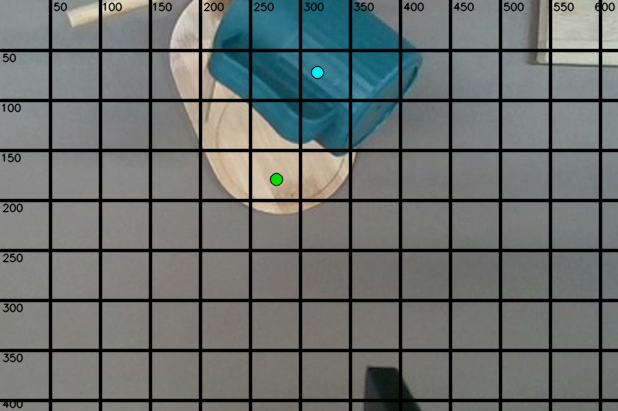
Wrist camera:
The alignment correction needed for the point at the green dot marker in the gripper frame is 6.7 centimetres to the right and 0.7 centimetres up.
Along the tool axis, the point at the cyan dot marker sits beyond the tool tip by 18.5 centimetres.
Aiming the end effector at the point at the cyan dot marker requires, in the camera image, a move up.
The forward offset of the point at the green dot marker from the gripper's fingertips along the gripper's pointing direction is 43.6 centimetres.
